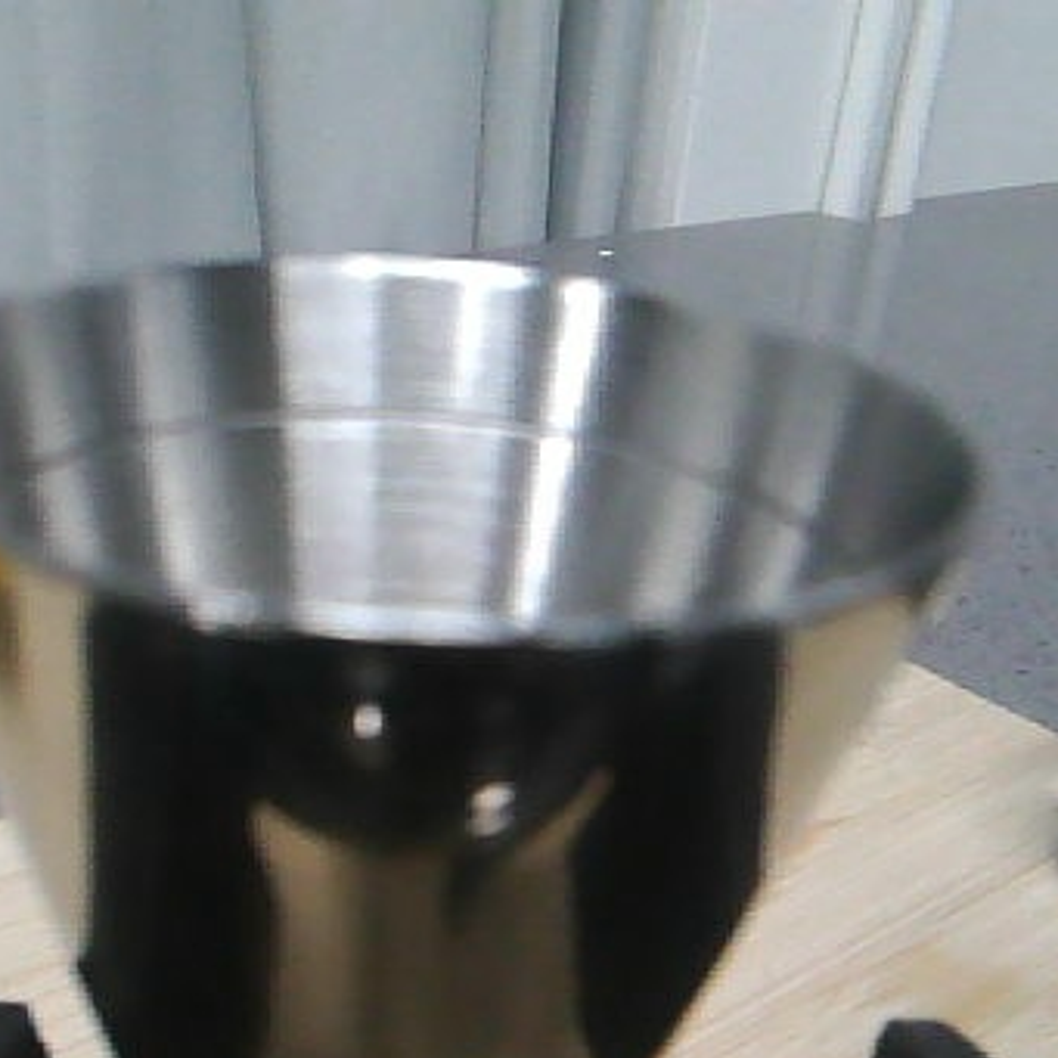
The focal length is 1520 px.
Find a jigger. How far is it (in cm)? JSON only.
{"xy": [404, 808], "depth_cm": 5.0}
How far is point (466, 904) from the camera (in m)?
0.05
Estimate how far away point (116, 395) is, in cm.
7.3
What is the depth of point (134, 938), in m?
0.06
